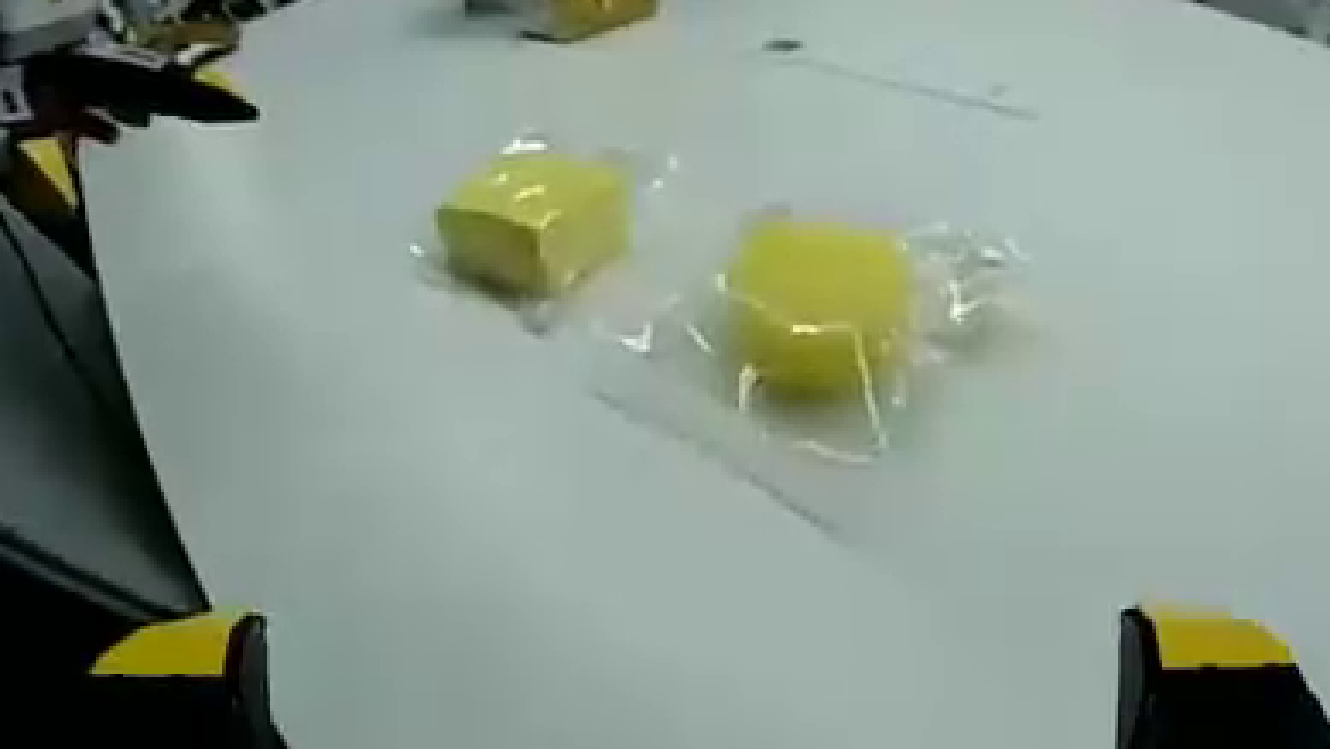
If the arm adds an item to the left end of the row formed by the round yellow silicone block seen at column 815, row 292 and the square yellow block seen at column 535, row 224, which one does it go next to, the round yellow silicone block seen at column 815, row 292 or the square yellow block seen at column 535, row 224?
The square yellow block.
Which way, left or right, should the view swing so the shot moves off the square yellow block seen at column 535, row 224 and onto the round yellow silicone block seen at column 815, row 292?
Right.
